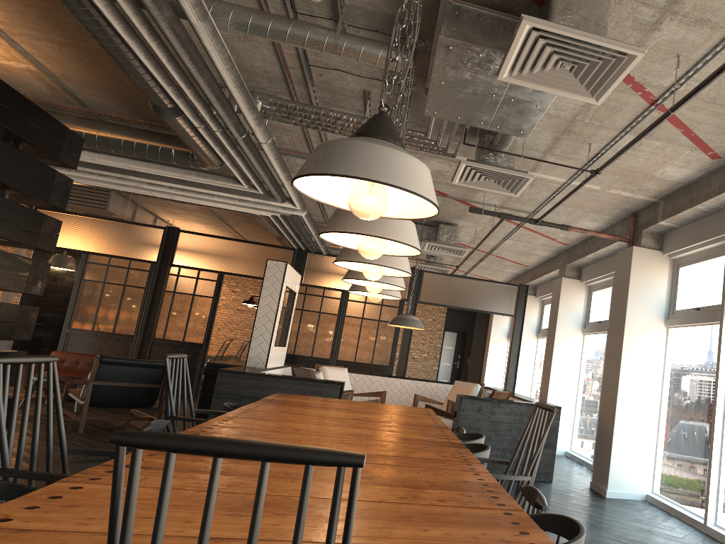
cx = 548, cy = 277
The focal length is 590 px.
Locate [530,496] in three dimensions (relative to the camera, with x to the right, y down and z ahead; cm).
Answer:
(-7, 88, 237)

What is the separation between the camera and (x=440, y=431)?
3288 mm

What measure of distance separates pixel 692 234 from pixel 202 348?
29.2 feet

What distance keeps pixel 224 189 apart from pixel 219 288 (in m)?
4.82

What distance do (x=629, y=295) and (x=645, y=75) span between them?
10.1ft

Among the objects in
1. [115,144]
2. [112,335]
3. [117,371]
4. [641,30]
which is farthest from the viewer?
[112,335]

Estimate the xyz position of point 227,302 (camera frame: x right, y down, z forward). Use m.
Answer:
(-7.61, 0.59, 13.94)

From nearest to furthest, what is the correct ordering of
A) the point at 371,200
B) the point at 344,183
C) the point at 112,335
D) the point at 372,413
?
the point at 371,200
the point at 344,183
the point at 372,413
the point at 112,335

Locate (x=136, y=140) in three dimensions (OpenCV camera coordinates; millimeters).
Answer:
(-3946, -1310, 5621)

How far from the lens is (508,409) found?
6.50 m

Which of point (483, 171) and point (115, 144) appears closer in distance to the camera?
point (483, 171)

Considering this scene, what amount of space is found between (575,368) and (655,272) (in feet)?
9.89

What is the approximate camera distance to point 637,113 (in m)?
4.26

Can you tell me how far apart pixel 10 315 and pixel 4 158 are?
128 centimetres

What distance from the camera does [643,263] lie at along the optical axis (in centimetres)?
650

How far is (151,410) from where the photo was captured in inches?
321

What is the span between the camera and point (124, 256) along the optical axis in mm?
9289

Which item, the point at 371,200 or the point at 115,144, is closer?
the point at 371,200

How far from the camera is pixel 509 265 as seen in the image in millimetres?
11214

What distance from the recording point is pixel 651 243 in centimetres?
659

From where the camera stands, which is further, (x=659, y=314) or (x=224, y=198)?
(x=224, y=198)

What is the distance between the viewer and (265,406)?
3.46 metres

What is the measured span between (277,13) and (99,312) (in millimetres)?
9119
